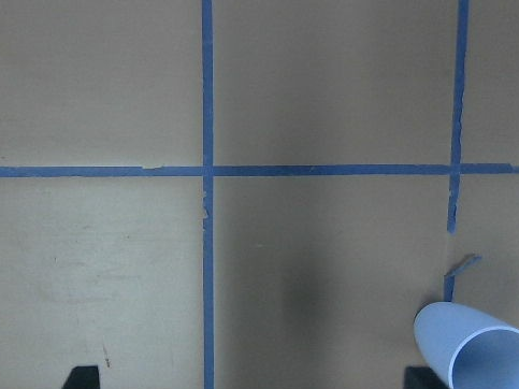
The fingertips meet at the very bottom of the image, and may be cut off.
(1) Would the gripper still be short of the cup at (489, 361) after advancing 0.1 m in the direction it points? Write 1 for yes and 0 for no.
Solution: 1
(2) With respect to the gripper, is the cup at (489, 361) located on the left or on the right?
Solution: Right
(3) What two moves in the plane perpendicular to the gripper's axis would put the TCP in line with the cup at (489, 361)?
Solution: 0.242 m right, 0.123 m down
